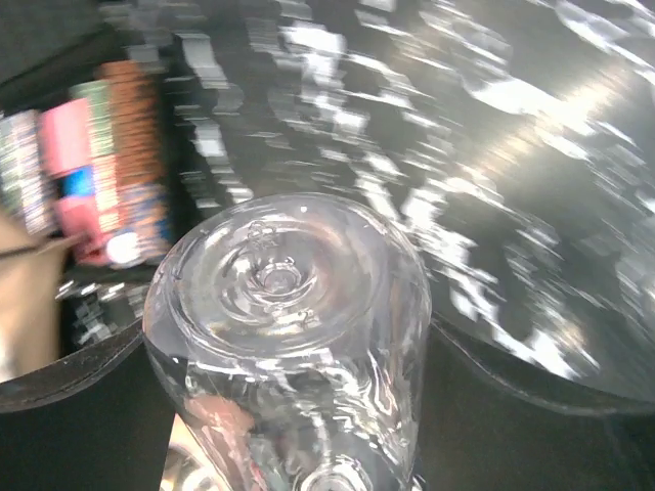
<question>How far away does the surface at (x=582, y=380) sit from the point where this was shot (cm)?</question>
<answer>Around 26.6 cm</answer>
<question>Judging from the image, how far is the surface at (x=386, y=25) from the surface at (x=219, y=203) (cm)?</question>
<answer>Around 20.2 cm</answer>
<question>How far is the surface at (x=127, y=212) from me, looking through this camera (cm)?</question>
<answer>Around 39.6 cm</answer>
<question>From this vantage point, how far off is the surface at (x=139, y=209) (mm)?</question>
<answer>Around 389 mm</answer>
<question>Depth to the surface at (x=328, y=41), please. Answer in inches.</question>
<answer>Around 13.2 in</answer>
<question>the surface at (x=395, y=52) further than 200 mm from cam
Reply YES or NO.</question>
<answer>YES</answer>
